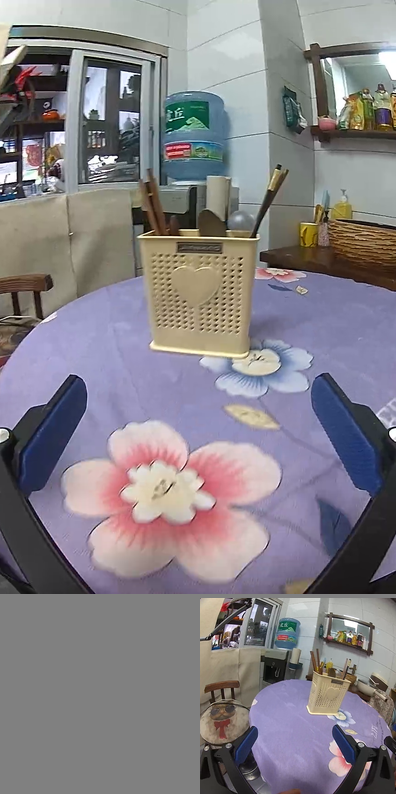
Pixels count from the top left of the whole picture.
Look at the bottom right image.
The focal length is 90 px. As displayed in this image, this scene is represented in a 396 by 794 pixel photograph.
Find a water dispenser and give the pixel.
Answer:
(276,666)

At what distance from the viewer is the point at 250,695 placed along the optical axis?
1.030 m

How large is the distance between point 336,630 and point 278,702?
1.436 metres

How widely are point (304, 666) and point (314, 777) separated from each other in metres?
1.115

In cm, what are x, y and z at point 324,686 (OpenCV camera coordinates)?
(8.9, -3.3, 30.2)

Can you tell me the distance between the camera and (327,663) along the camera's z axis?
125.9cm

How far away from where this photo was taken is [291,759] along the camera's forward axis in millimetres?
169

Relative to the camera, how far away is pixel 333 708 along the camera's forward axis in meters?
0.356

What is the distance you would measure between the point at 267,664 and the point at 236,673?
38.5 cm

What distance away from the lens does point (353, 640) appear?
94.5 cm

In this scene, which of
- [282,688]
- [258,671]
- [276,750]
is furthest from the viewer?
[258,671]

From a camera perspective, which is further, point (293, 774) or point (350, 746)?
point (293, 774)

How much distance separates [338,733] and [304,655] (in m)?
1.109

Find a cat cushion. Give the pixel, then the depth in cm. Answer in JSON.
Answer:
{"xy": [223, 718], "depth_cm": 34.0}

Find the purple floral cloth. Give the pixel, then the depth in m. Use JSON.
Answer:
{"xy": [295, 733], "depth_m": 0.246}

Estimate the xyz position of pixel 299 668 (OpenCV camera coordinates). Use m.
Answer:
(0.021, -0.316, 1.050)

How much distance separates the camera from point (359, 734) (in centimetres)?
26.6

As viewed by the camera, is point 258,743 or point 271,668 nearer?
point 258,743

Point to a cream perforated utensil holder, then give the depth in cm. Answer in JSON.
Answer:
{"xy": [328, 697], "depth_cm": 32.4}

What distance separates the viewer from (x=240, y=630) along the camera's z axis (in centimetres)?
64.4

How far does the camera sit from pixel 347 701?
1.764 ft
